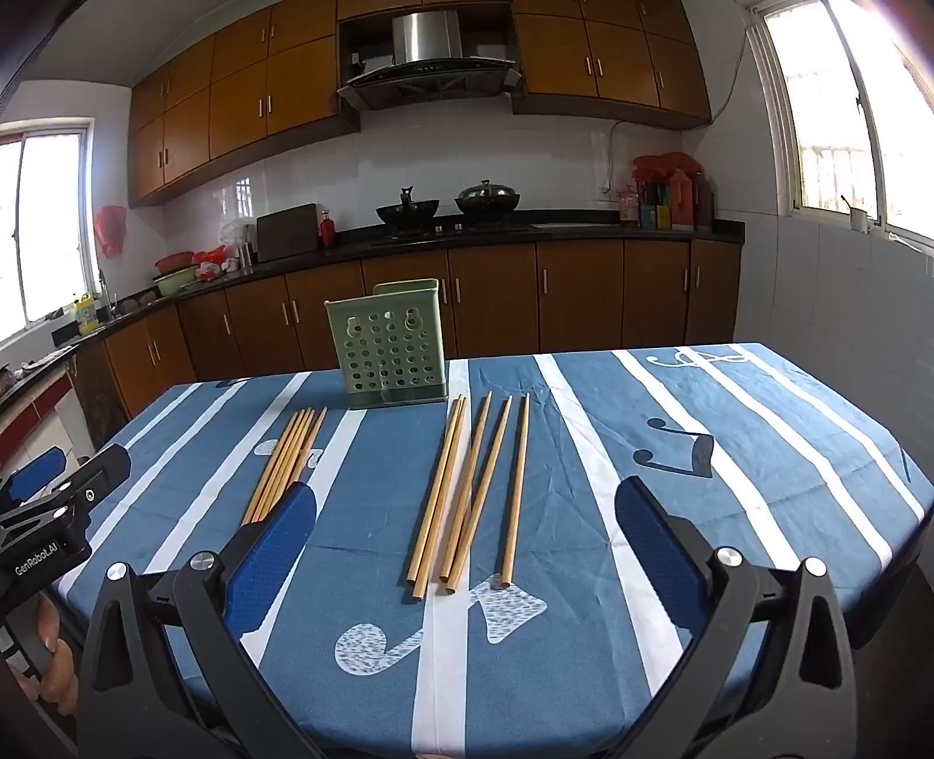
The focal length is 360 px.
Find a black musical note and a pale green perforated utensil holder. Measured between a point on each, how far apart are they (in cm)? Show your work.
Black musical note: pixel (701, 452), depth ≈ 31.2 cm
Pale green perforated utensil holder: pixel (387, 336), depth ≈ 41.8 cm
Gap across the image ≈ 36.1 cm
Depth gap = 41.8 − 31.2 = 10.6 cm
Straight-line distance = √(gap across the image² + depth gap²) = √(36.1² + 10.6²) = 37.6 cm
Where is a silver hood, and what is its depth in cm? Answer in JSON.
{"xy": [410, 83], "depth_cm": 132.5}
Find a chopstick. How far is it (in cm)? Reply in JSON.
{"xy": [471, 523], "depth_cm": 26.6}
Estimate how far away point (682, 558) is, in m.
0.066
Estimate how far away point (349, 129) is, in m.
1.624
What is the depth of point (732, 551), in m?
0.062
